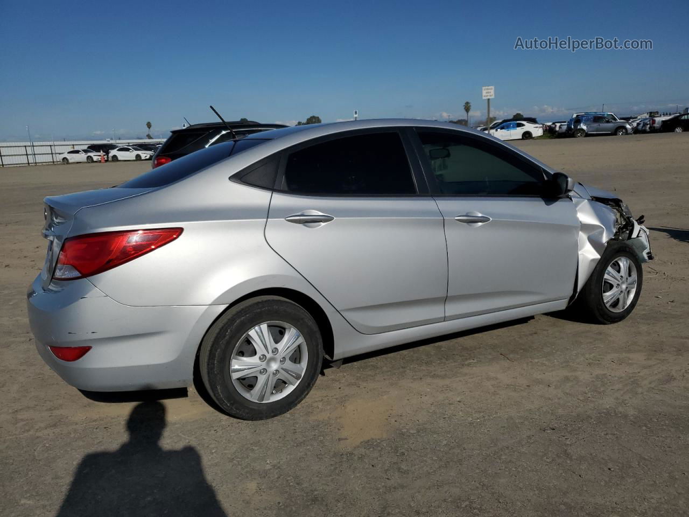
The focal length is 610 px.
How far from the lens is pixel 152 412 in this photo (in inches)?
146

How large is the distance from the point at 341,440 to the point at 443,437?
559mm

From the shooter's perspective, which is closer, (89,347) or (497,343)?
(89,347)

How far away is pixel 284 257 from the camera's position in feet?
11.2

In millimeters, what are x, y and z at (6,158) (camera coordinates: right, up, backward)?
(-28329, 8361, -51219)

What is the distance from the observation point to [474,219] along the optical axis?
4055 mm

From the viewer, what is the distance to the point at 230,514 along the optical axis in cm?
274

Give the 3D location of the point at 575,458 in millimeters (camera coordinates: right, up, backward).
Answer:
(1160, -1003, -3068)

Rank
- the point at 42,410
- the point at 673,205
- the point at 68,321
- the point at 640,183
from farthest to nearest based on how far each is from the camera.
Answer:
the point at 640,183 → the point at 673,205 → the point at 42,410 → the point at 68,321

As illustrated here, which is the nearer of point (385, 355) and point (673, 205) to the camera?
point (385, 355)

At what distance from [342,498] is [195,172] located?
196cm

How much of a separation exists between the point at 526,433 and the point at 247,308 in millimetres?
1663

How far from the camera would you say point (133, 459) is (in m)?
3.20

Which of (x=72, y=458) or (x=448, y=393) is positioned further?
(x=448, y=393)

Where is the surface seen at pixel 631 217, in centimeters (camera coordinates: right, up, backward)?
(245, 35, -524)

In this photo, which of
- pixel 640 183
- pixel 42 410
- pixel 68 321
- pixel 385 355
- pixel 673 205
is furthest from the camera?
pixel 640 183

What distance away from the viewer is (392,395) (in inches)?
152

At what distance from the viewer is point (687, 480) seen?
9.35 ft

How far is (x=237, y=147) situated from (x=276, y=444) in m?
1.84

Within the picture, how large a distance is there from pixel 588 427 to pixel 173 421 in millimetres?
2359

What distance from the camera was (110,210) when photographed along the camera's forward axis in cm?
322

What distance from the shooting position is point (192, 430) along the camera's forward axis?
3482 millimetres

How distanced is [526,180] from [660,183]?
11.4 metres
